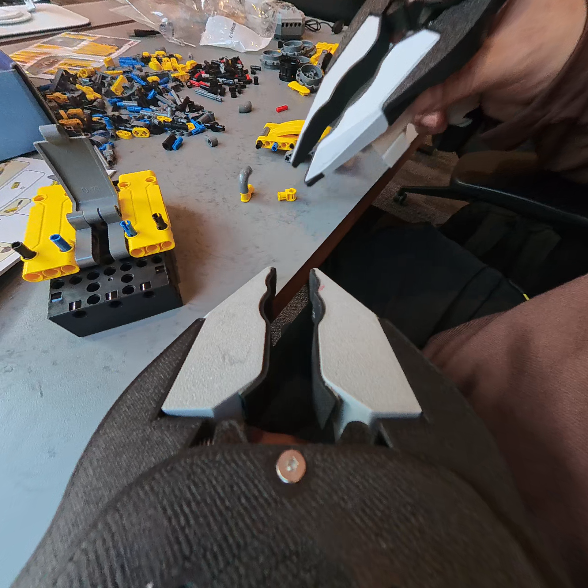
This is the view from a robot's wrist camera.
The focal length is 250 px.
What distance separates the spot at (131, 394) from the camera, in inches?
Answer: 2.7
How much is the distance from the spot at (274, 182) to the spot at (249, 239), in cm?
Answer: 7.5
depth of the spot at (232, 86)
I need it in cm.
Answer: 32.4
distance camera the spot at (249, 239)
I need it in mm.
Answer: 189
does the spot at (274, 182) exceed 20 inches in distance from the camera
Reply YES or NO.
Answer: NO.
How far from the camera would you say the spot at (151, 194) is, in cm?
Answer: 15.9
